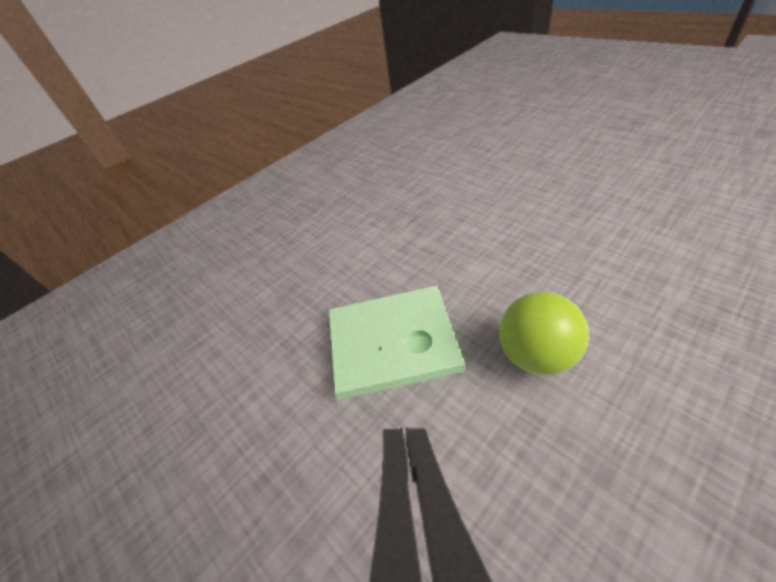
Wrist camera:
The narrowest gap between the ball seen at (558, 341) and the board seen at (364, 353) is 0.029m.
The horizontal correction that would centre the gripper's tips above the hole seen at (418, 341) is 0.112m.
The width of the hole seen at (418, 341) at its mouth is 0.022m.
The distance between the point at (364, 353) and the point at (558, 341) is 0.137m.
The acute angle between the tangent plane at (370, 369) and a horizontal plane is 0°.
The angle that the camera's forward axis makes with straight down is 43°.
